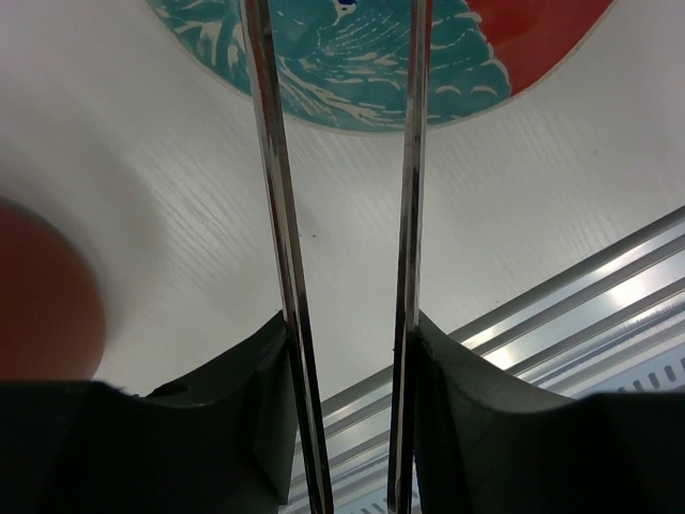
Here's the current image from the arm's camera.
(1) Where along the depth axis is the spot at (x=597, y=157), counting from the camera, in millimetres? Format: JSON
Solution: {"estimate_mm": 217}
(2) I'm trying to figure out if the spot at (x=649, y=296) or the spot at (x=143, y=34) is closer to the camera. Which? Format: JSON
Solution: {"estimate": "spot at (x=143, y=34)"}
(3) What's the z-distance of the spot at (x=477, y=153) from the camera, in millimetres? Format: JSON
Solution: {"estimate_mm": 214}
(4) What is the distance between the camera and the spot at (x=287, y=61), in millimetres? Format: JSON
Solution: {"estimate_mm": 175}
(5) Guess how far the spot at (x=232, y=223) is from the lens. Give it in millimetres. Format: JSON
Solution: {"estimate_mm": 227}
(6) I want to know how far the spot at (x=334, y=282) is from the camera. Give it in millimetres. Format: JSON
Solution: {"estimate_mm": 246}
